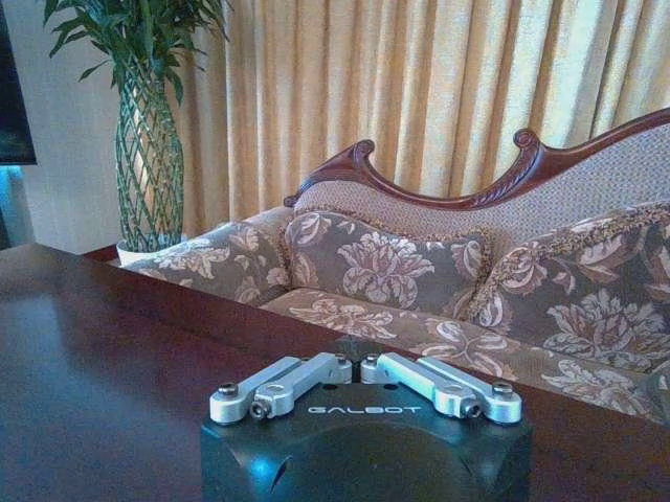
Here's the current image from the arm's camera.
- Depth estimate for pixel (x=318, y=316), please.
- Estimated at 125 cm.
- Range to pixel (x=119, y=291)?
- Depth: 49 cm.
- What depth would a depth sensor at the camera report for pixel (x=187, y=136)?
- Estimated at 252 cm.
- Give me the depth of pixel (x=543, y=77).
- It's 167 cm away.
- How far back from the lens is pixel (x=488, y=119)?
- Pixel (x=488, y=119) sits about 182 cm away.
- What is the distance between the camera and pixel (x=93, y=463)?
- Looks like 26 cm.
